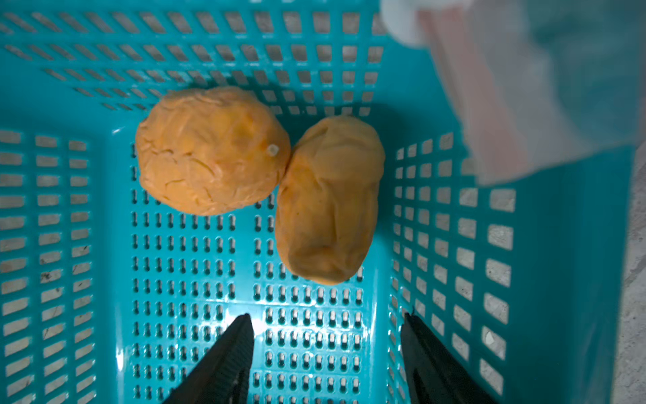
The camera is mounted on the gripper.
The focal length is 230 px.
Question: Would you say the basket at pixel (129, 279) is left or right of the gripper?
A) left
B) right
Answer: A

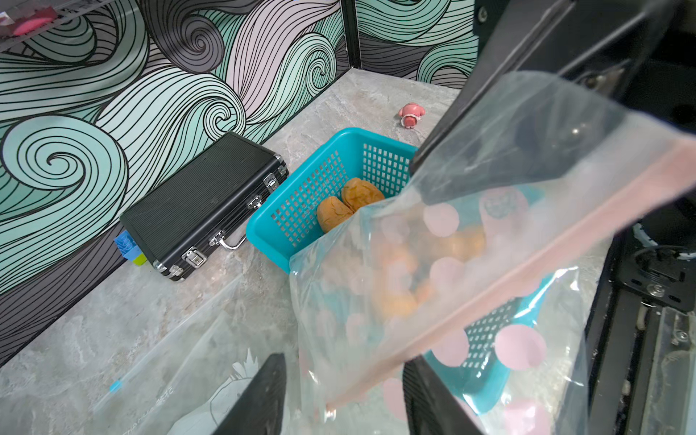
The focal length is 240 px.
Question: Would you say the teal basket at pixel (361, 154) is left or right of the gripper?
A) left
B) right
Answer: B

